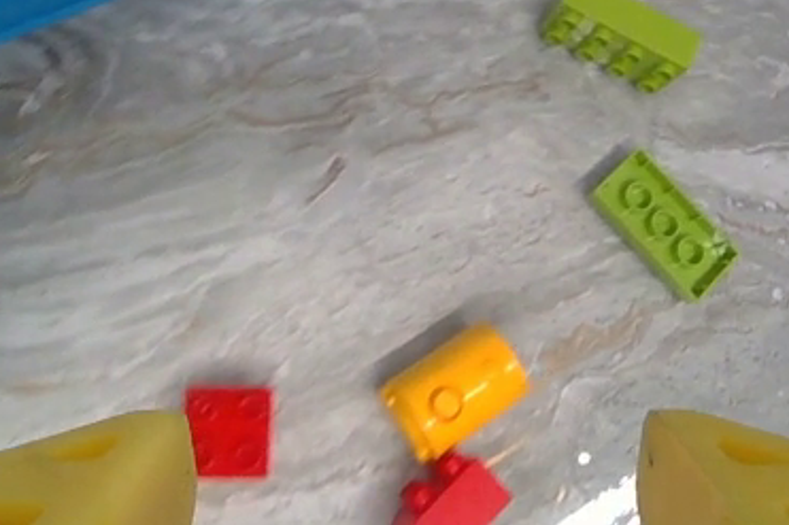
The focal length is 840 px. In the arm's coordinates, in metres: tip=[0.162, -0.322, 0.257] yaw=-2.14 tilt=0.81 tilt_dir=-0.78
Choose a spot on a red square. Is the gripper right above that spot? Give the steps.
Red square: at (228, 430)
Where the gripper would land: (278, 447)
Gap right in the image ≈ -0.019 m
Gap up in the image ≈ 0.006 m
Image right, in the arm's axes = (cos(yaw), sin(yaw)) = (cos(-2.14), sin(-2.14)) = (-0.539, -0.842)
Image up, in the arm's axes = (-sin(yaw), cos(yaw)) = (0.842, -0.539)
Move = gap right × image right + gap up × image up = -0.019 × (-0.539, -0.842) + 0.006 × (0.842, -0.539) = (0.015, 0.013) m
New position = tip + move = (0.162, -0.322) + (0.015, 0.013) = (0.177, -0.309) m
Length of the move = √(0.015² + 0.013²) = 0.01985 m
Lined up (within 0.02 m)? 0.01985 < 0.02, so yes
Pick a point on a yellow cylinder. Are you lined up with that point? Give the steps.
Yellow cylinder: at (454, 390)
Where the gripper would land: (278, 447)
Gap right in the image ≈ 0.061 m
Gap up in the image ≈ 0.020 m
Image right, in the arm's axes = (cos(yaw), sin(yaw)) = (cos(-2.14), sin(-2.14)) = (-0.539, -0.842)
Image up, in the arm's axes = (-sin(yaw), cos(yaw)) = (0.842, -0.539)
Move = gap right × image right + gap up × image up = 0.061 × (-0.539, -0.842) + 0.020 × (0.842, -0.539) = (-0.016, -0.062) m
New position = tip + move = (0.162, -0.322) + (-0.016, -0.062) = (0.146, -0.384) m
Length of the move = √((-0.016)² + (-0.062)²) = 0.064 m
Lined up (within 0.02 m)? 0.064 ≥ 0.02, so no
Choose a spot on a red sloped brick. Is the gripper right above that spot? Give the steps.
Red sloped brick: at (445, 519)
Where the gripper would land: (278, 447)
Gap right in the image ≈ 0.057 m
Gap up in the image ≈ -0.024 m
Image right, in the arm's axes = (cos(yaw), sin(yaw)) = (cos(-2.14), sin(-2.14)) = (-0.539, -0.842)
Image up, in the arm's axes = (-sin(yaw), cos(yaw)) = (0.842, -0.539)
Move = gap right × image right + gap up × image up = 0.057 × (-0.539, -0.842) + (-0.024) × (0.842, -0.539) = (-0.051, -0.035) m
New position = tip + move = (0.162, -0.322) + (-0.051, -0.035) = (0.111, -0.357) m
Length of the move = √((-0.051)² + (-0.035)²) = 0.062 m
Lined up (within 0.02 m)? 0.062 ≥ 0.02, so no
